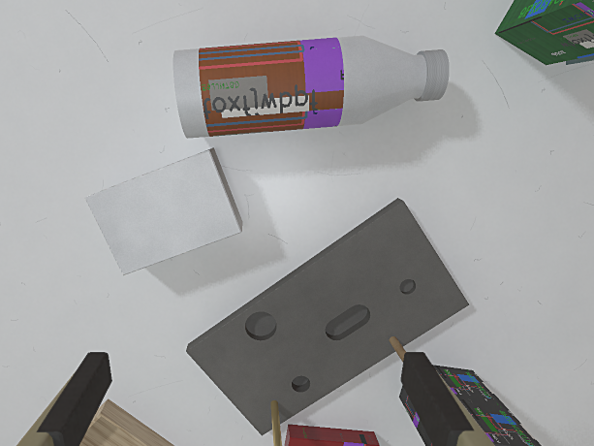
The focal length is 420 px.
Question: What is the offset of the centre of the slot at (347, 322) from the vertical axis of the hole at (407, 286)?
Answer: about 0.05 m

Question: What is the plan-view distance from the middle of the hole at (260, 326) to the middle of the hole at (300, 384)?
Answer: about 0.06 m

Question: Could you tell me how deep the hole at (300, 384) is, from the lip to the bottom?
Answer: about 0.01 m

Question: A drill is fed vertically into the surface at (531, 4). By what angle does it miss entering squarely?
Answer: about 90 deg

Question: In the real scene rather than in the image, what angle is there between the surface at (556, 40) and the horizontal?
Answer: about 90 deg

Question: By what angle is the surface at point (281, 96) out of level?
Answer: about 15 deg

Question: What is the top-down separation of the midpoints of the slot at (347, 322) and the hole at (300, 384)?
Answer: about 0.07 m

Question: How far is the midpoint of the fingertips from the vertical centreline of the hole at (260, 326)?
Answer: about 0.08 m

